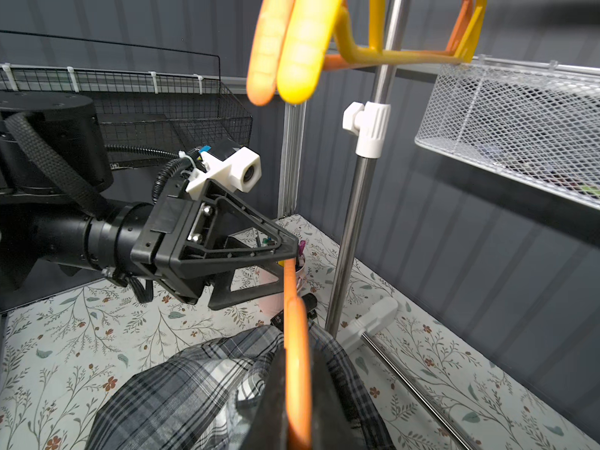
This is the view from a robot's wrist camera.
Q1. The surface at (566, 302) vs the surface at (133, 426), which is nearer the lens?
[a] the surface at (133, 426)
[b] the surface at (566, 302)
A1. [a] the surface at (133, 426)

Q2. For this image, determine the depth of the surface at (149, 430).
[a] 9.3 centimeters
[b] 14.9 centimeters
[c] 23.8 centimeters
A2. [c] 23.8 centimeters

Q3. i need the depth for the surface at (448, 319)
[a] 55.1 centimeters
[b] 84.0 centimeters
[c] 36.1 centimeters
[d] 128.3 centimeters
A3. [a] 55.1 centimeters

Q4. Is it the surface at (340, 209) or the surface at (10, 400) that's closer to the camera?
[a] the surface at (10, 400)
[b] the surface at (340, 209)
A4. [a] the surface at (10, 400)

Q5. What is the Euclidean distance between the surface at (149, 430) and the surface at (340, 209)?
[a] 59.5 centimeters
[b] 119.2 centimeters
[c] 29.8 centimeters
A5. [a] 59.5 centimeters

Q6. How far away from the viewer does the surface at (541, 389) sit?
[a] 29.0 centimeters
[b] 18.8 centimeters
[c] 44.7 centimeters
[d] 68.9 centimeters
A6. [c] 44.7 centimeters

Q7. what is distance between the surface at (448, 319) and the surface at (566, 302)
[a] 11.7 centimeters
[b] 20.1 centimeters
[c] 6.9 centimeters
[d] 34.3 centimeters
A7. [b] 20.1 centimeters

